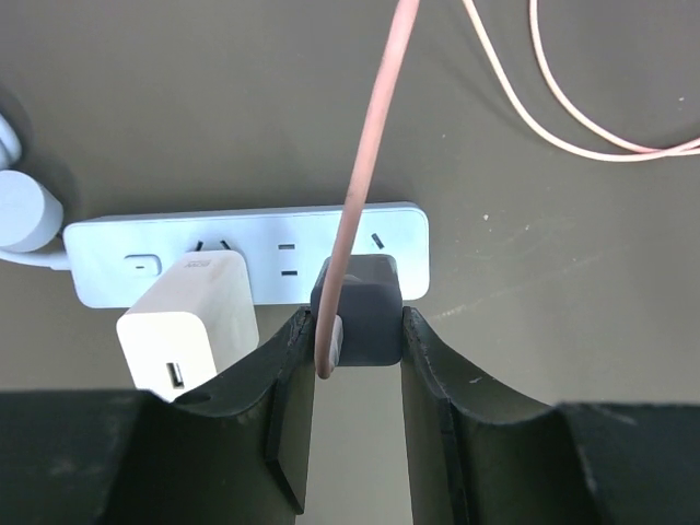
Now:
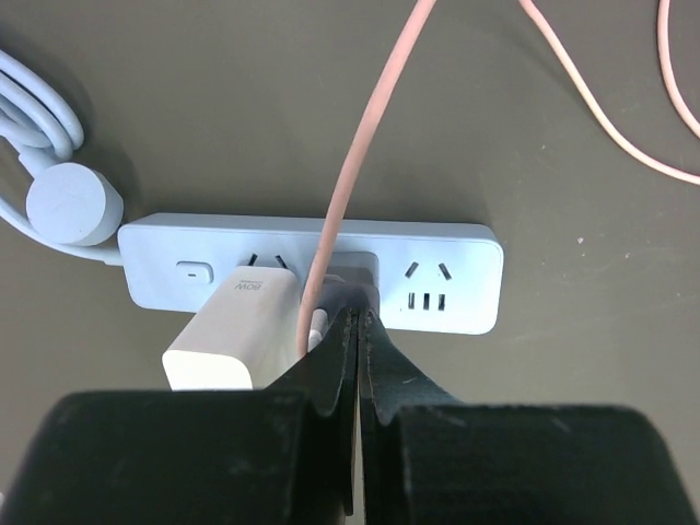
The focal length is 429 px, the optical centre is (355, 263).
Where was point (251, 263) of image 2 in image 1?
[197, 248]
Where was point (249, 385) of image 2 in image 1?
[206, 340]
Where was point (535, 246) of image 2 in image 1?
[455, 220]
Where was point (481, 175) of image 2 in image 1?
[402, 160]
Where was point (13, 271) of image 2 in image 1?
out of view
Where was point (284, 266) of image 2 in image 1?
[229, 248]
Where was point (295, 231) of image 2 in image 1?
[240, 216]
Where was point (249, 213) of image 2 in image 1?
[195, 211]
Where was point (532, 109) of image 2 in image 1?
[438, 101]
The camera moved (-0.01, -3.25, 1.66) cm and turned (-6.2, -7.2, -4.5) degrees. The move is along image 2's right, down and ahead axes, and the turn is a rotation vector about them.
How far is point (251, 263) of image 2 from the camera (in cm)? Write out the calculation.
Same point in image 1: (197, 248)
Lens distortion: small
With the camera's turn undone = (197, 248) rotated by (6.2, 7.2, 4.5) degrees = (258, 193)
Shift in y = 193 - 263 = -70 px
Pixels from centre = 193 - 263 = -70 px
Depth = (focal length * move down - pixels from centre * move ahead) / shift = (429 * (-3.25) - (-70) * 1.66) / (-70) = (-1394.25 - (-116.2)) / (-70) = -1278.05 / (-70) = 18.3 cm
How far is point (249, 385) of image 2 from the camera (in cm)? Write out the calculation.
Same point in image 1: (206, 340)
Lens distortion: small
With the camera's turn undone = (206, 340) rotated by (6.2, 7.2, 4.5) degrees = (262, 282)
Shift in y = 282 - 385 = -103 px
Pixels from centre = 282 - 263 = 19 px
Depth = (focal length * move down - pixels from centre * move ahead) / shift = (429 * (-3.25) - 19 * 1.66) / (-103) = (-1394.25 - 31.54) / (-103) = -1425.79 / (-103) = 13.8 cm
